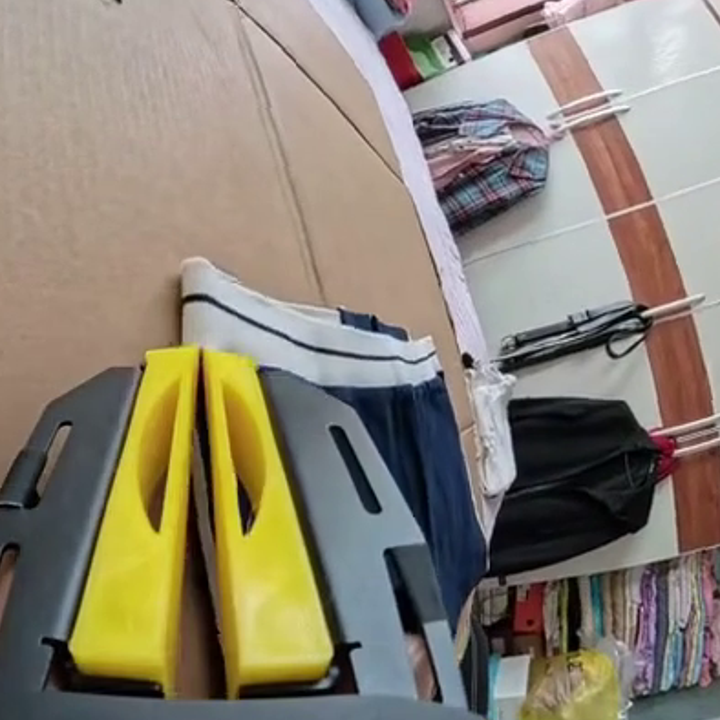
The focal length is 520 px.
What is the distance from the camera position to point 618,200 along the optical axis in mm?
3342

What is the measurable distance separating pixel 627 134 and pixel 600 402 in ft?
6.122

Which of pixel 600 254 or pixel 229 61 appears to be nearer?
pixel 229 61

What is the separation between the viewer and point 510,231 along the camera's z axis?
3590mm

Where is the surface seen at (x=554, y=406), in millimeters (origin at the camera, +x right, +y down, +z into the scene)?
(1199, 274, 3127)

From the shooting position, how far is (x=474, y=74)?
3.764 meters

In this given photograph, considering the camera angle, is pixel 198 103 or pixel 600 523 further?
pixel 600 523

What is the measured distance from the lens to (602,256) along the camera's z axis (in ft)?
11.003

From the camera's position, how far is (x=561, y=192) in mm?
3491

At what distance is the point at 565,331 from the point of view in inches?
130.50

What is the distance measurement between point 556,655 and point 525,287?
7.733 ft

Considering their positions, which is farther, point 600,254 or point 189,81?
point 600,254

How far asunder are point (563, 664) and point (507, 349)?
77.90 inches

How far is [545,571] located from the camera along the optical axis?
10.168ft

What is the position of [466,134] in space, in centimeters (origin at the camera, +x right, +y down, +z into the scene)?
(81.6, -153.2, 346.0)

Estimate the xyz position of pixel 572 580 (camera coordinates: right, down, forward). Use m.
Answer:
(1.455, 1.373, 3.149)

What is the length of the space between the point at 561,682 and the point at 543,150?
331.6 cm

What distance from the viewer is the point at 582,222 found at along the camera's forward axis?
3426 millimetres

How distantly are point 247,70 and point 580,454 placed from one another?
9.688 feet

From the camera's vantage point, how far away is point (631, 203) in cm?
330.6

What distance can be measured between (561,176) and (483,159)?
0.615m
